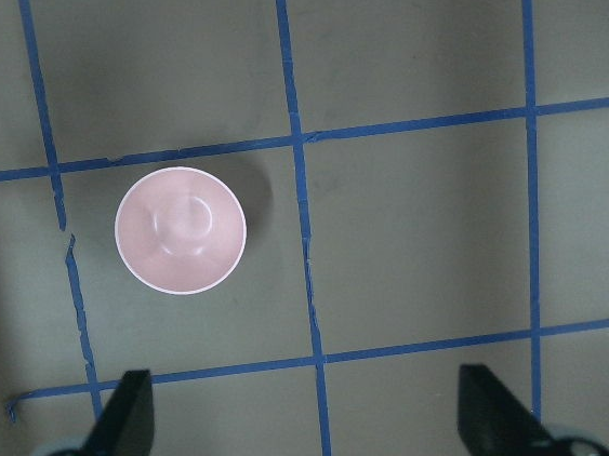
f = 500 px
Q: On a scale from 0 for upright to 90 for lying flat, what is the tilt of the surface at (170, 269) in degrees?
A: 29°
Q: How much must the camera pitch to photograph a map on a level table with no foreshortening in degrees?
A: 14°
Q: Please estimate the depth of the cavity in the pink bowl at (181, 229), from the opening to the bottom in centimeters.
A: 4.5 centimeters
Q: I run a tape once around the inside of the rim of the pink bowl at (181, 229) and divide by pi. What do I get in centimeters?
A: 10.7 centimeters
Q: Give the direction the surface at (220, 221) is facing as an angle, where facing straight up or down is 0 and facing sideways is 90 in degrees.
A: 32°
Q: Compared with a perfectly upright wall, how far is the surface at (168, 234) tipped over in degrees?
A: 82°
